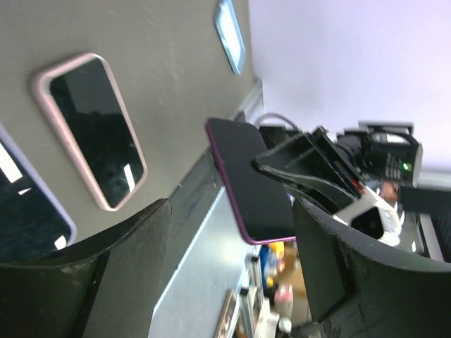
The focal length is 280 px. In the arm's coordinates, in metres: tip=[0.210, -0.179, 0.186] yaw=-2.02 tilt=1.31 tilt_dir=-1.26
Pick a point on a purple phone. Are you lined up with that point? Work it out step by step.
Purple phone: pixel (261, 202)
Going straight down, the gripper lands at: (31, 184)
Offset right in the image ≈ 0.111 m
Offset up in the image ≈ -0.028 m
Image right, in the arm's axes = (cos(yaw), sin(yaw)) = (cos(-2.02), sin(-2.02)) = (-0.434, -0.901)
Image up, in the arm's axes = (-sin(yaw), cos(yaw)) = (0.901, -0.434)
Move = offset right × image right + offset up × image up = 0.111 × (-0.434, -0.901) + (-0.028) × (0.901, -0.434) = (-0.073, -0.088) m
New position = tip + move = (0.210, -0.179) + (-0.073, -0.088) = (0.137, -0.267) m
Distance to move = √((-0.073)² + (-0.088)²) = 0.114 m
Lined up (within 0.02 m)? 0.114 ≥ 0.02, so no
